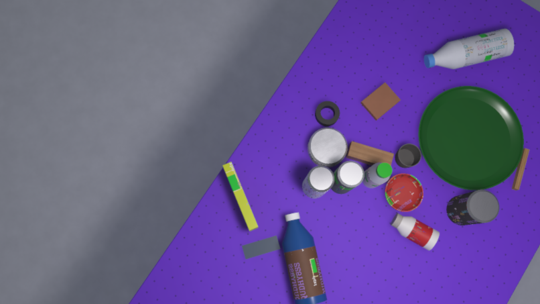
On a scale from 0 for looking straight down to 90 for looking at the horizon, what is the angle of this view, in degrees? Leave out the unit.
11
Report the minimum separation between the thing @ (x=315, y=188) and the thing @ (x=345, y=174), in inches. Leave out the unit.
0.3
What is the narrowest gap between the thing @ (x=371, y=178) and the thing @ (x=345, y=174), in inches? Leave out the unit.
0.8
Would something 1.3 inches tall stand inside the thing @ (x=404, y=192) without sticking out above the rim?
No.
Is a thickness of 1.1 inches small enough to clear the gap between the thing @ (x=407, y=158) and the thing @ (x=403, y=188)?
No.
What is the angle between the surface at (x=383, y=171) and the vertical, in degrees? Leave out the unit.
90
